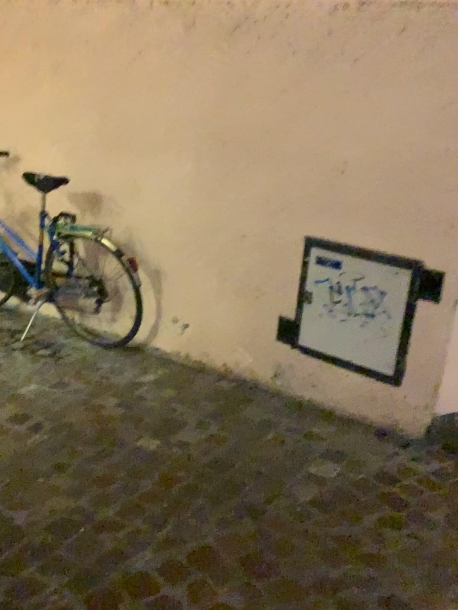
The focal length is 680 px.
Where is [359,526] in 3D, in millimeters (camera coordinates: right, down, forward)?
(423, 716, 2229)

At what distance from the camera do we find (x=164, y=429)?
2.81 m

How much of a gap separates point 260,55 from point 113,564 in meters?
2.13

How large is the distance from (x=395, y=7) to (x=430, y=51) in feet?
0.73

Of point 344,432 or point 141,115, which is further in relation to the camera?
point 141,115

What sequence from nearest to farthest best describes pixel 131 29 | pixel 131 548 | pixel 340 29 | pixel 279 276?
pixel 131 548 → pixel 340 29 → pixel 279 276 → pixel 131 29

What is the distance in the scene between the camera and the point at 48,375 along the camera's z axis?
331 cm

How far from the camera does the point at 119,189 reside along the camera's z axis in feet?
12.0

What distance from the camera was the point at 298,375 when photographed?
317cm

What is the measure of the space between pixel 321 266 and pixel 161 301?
1.02m

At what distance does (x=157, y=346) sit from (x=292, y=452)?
125 cm

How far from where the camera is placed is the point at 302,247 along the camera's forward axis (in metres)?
3.03

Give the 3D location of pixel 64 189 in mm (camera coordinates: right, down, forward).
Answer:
(-940, -661, 3885)

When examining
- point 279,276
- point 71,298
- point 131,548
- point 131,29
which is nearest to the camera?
point 131,548

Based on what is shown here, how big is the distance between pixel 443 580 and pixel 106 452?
1.26 metres

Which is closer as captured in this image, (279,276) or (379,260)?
(379,260)

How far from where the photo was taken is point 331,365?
3066 mm

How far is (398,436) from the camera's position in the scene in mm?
2854

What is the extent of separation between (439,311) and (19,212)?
251 cm

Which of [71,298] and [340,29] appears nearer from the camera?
[340,29]

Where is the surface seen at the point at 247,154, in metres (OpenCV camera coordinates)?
(0.08, -0.68, 3.10)

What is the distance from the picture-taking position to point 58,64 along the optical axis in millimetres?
3744

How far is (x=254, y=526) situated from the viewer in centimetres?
218
